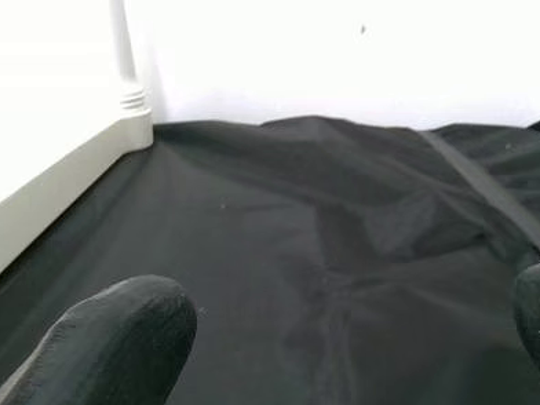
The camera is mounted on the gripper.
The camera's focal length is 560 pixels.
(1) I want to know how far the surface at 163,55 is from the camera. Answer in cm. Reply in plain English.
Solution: The depth of the surface at 163,55 is 66 centimetres.
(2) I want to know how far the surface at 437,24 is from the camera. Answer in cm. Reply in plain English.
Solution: The depth of the surface at 437,24 is 63 centimetres.
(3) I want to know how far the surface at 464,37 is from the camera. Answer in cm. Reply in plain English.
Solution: The depth of the surface at 464,37 is 64 centimetres.
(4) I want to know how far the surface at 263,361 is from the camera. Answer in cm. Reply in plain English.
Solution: The depth of the surface at 263,361 is 22 centimetres.
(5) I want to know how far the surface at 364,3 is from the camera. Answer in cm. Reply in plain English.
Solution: The depth of the surface at 364,3 is 63 centimetres.
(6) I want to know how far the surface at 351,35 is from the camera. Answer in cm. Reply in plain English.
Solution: The depth of the surface at 351,35 is 64 centimetres.
